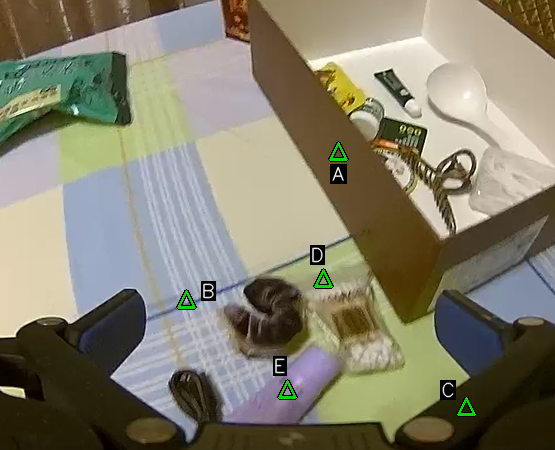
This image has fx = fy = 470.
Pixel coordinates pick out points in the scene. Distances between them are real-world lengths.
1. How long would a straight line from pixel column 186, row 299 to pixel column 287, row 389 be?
About 118 mm
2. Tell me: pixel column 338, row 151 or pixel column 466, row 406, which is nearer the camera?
Pixel column 466, row 406
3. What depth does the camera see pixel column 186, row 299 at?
About 373 mm
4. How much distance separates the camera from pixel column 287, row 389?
About 301 mm
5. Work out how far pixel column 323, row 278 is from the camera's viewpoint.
About 382 mm
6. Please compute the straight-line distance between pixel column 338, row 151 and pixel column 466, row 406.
About 305 mm
